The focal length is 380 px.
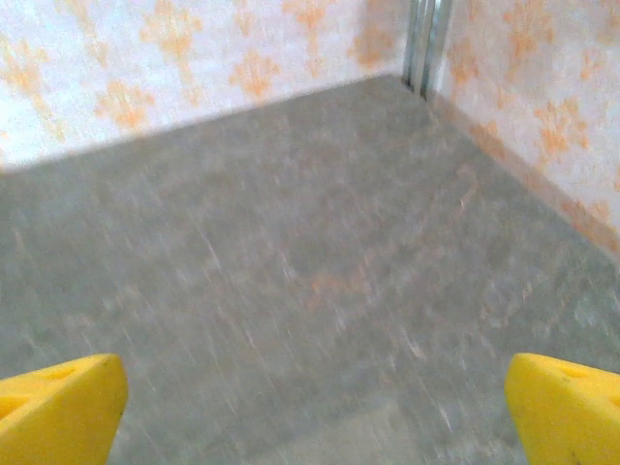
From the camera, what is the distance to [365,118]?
0.42 metres

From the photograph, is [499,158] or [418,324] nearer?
[418,324]

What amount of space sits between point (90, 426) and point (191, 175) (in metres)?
0.31

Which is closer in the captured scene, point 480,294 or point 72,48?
point 480,294

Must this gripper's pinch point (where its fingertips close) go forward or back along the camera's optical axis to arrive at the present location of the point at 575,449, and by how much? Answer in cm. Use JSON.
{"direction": "back", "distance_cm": 2.3}

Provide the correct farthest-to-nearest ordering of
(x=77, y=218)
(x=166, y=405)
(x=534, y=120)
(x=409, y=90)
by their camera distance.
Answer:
(x=409, y=90), (x=534, y=120), (x=77, y=218), (x=166, y=405)

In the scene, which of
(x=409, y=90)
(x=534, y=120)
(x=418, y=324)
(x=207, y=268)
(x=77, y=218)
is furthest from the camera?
(x=409, y=90)

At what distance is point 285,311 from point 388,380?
0.08 meters

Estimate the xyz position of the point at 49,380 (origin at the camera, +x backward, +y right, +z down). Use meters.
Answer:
(-0.077, -0.054, 0.031)

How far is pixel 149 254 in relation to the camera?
1.001 feet

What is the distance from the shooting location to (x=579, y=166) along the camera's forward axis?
330 mm

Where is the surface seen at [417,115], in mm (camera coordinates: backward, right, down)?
(-416, 114, -125)

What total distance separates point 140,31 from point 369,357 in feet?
1.17

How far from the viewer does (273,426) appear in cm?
21.5

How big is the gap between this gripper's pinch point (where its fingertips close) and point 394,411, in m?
0.15

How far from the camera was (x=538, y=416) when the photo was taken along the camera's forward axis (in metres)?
0.08

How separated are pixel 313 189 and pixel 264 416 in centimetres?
19.5

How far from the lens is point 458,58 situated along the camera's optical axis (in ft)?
1.42

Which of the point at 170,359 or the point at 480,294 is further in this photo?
the point at 480,294

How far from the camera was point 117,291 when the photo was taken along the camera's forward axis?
11.16 inches

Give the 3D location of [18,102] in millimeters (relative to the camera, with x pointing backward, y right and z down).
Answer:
(-360, -283, -122)

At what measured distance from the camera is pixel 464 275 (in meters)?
0.28

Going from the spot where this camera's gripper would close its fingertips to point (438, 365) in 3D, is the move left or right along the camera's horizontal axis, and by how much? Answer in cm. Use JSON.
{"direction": "right", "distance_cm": 7.7}

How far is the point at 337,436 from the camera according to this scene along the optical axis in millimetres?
210

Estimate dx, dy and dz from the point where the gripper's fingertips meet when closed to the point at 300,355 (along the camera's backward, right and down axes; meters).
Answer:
(-0.149, -0.009, 0.045)

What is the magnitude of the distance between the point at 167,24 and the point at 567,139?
385 millimetres

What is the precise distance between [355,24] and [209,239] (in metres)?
0.30
